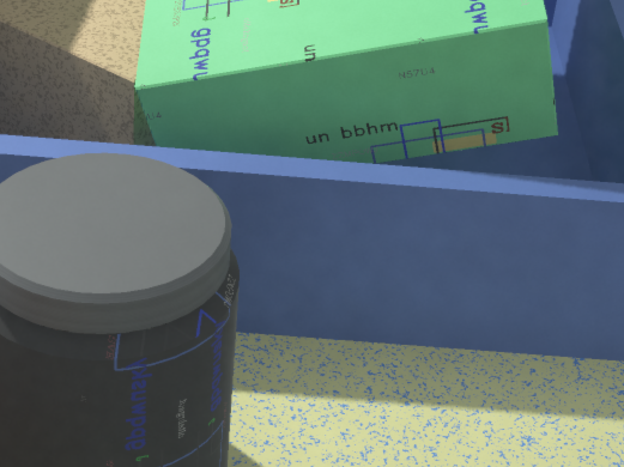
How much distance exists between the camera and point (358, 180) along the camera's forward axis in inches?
19.68

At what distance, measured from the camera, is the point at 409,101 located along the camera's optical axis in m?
0.518

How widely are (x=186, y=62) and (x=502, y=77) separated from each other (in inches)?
4.67

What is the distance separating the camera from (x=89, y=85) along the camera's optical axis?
579mm

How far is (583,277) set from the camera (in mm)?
522

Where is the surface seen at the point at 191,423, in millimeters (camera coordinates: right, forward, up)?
(-37, 420, -58)

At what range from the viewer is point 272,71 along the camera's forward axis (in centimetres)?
50.7

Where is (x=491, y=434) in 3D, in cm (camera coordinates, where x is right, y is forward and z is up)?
(6.6, 50.6, -7.4)

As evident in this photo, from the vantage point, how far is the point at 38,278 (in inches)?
15.17

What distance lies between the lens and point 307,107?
51.9 cm

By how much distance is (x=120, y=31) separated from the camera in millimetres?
594

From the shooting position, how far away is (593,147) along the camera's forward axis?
654 mm

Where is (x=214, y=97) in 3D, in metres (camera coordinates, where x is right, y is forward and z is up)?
(-0.037, 0.515, 0.051)

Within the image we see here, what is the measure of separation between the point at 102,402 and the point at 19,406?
2.7 centimetres
